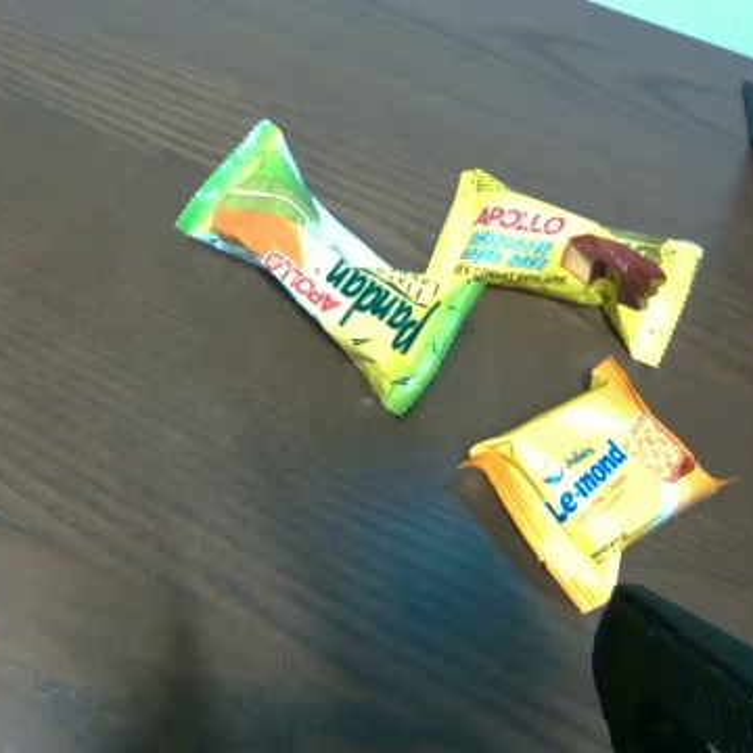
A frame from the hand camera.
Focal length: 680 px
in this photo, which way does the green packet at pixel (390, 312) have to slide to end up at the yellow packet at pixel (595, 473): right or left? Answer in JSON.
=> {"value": "right"}
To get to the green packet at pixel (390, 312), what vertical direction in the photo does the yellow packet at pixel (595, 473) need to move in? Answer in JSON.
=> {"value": "up"}
